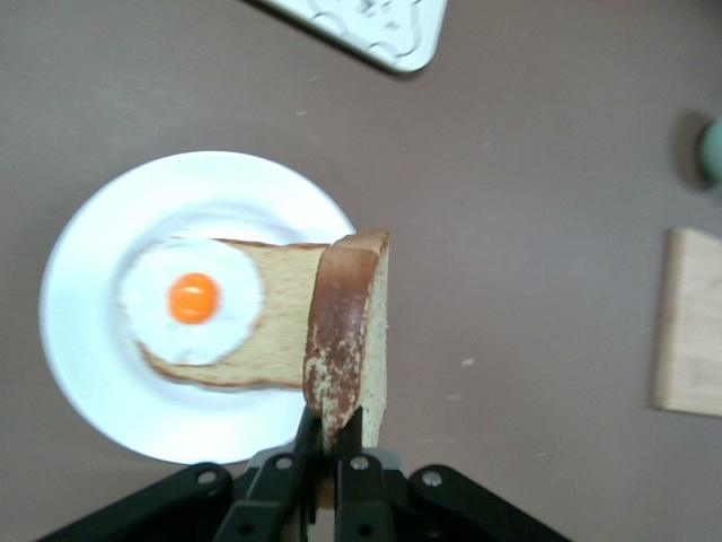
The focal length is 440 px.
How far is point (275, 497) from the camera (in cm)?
10.3
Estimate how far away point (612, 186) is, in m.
0.534
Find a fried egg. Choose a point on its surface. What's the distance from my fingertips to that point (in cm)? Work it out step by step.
Where the fingertips would meet: pixel (334, 432), depth ≈ 16.4 cm
Fried egg: pixel (192, 293), depth ≈ 30.2 cm
Ahead = object depth - fingertip depth = 30.2 - 16.4 = 13.8 cm
Right of the fingertips ≈ -10.8 cm
Down from the fingertips ≈ -4.6 cm
Straight-line distance = √(ahead² + right² + down²) = √(13.8² + (-10.8)² + (-4.6)²) = 18.1 cm
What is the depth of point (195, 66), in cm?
34.2
